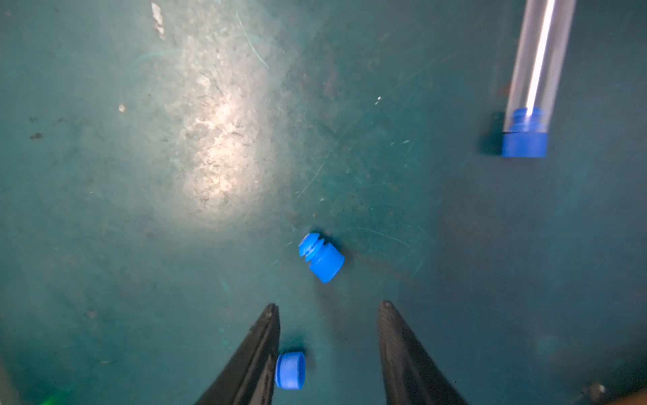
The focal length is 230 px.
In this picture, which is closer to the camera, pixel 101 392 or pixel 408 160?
pixel 408 160

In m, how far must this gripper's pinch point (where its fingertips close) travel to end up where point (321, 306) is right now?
0.04

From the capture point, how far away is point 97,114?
4.34 inches

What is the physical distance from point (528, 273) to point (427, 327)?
0.06 meters

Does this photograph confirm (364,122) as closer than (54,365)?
Yes

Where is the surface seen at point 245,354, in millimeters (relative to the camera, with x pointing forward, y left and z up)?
(72, 25, -49)

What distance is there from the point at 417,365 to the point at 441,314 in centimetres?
8.9

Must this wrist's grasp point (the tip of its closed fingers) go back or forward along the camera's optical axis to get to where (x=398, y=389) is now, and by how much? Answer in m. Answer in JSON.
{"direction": "back", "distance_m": 0.029}

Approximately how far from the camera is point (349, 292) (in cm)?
13.0

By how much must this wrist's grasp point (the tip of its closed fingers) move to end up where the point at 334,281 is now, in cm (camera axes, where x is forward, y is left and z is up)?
(3.3, -0.5, 0.2)

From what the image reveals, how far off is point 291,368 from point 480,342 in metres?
0.11

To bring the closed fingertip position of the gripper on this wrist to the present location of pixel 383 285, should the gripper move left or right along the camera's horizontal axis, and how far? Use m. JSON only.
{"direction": "right", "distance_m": 0.034}

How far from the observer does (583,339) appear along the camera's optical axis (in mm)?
138

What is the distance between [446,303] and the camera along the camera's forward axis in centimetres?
13.2

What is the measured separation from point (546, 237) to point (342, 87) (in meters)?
0.14

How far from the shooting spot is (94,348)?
134 mm

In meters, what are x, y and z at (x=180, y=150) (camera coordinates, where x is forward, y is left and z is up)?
(0.114, 0.072, 0.018)

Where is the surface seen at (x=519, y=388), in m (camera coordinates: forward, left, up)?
(0.144, -0.124, -0.118)

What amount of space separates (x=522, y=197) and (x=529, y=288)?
5.2cm

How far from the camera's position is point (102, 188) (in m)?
0.12

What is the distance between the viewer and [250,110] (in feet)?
0.36

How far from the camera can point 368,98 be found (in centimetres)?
11.1

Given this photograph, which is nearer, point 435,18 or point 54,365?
point 435,18

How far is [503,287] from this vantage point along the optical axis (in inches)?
5.14

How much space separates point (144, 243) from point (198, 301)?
0.138ft
